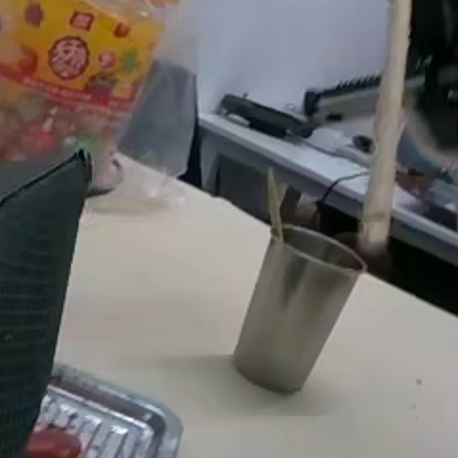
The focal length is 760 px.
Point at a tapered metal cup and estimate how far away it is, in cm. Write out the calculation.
Location: (296, 309)
Edge pixels: (251, 380), (327, 235)
Span in the image = √((327 - 251)² + (380 - 235)²) = 164 px
Physical span ≈ 9.7 cm
Distance from the camera = focal length × physical span / span in the image = 760 × 9.7 / 164 = 45.0 cm
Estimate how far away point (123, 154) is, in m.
0.67
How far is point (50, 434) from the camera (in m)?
0.30
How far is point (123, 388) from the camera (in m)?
0.36
